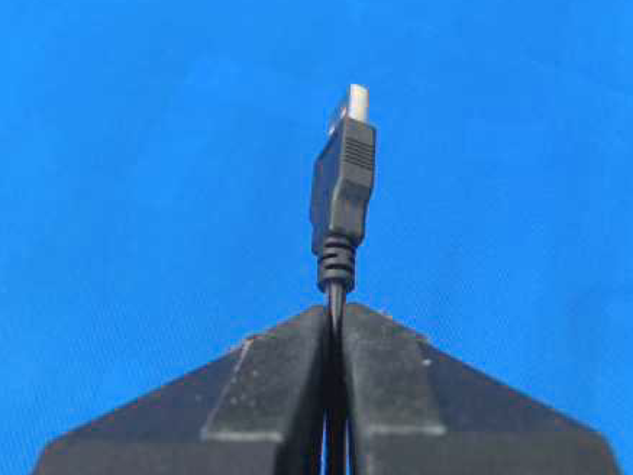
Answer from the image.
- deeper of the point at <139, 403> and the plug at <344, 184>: plug at <344, 184>
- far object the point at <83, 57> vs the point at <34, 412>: point at <83, 57>
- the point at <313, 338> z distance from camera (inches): 5.2
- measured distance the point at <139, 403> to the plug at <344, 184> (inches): 2.3
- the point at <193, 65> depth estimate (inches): 12.9
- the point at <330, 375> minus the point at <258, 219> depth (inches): -6.1
